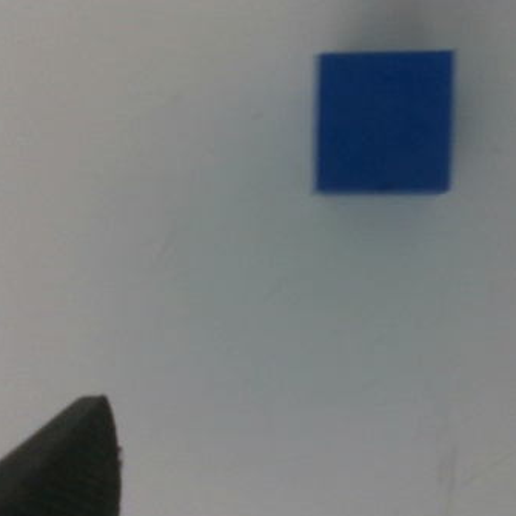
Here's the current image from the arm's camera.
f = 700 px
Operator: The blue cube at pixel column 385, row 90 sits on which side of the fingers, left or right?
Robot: right
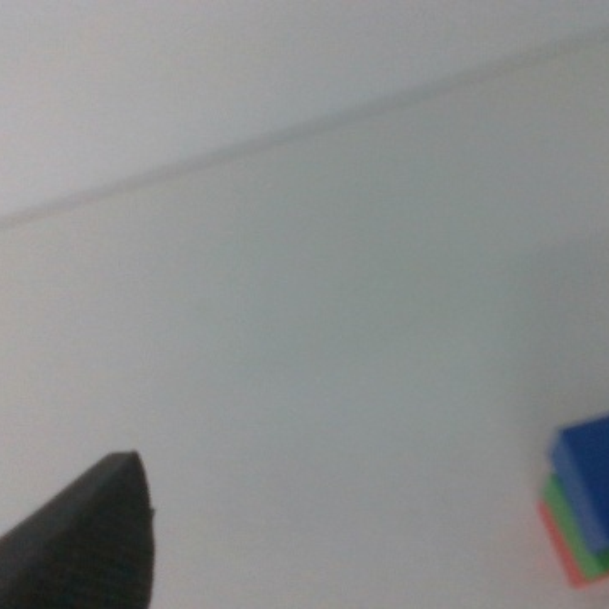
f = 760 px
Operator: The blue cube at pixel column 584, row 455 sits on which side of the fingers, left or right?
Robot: right
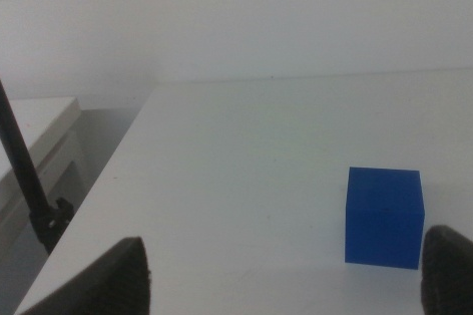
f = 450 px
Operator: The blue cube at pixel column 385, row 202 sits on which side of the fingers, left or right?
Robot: right
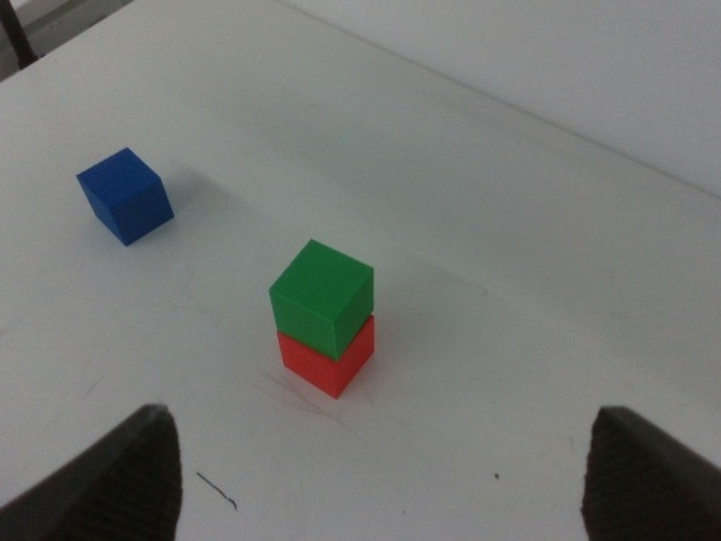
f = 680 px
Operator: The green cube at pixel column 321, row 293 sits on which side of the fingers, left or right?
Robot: left
